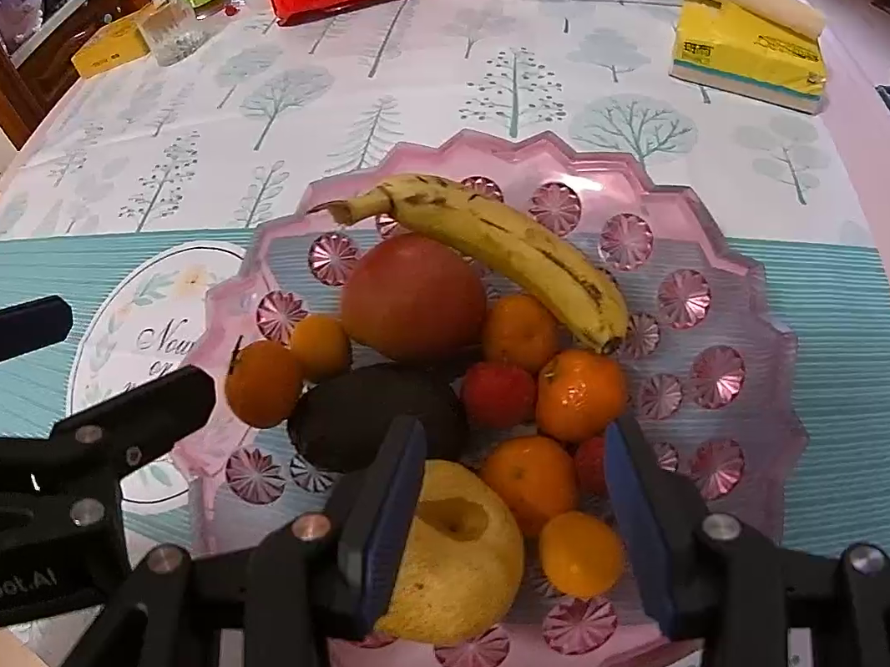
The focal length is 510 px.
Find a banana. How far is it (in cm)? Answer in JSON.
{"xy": [458, 217], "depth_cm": 23.9}
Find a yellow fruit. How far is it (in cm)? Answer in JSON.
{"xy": [462, 560], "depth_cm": 14.9}
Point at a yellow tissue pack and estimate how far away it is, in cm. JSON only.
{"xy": [727, 48], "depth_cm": 35.3}
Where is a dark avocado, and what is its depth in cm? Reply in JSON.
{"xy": [342, 416], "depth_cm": 20.6}
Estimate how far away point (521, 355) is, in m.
0.239
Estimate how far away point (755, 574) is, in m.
0.064
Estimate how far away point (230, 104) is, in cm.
43.5
